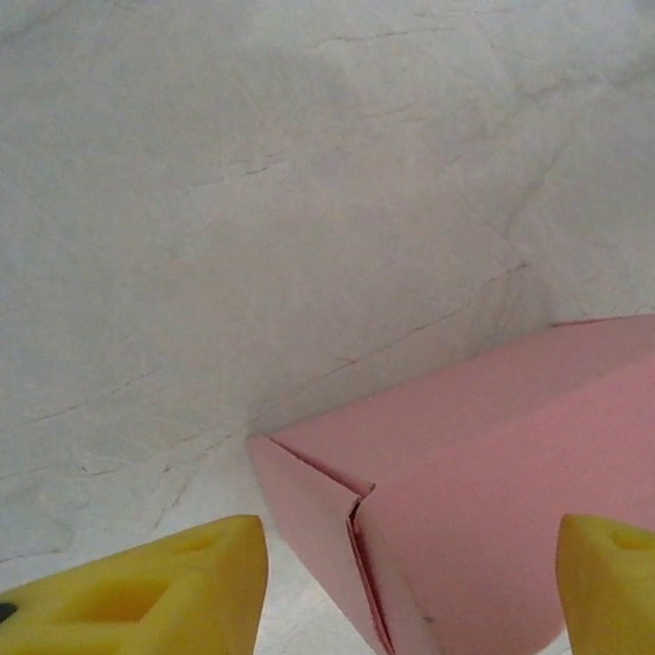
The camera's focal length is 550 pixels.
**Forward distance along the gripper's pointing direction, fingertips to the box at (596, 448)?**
3.4 centimeters

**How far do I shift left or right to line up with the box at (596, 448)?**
4.3 centimeters to the right

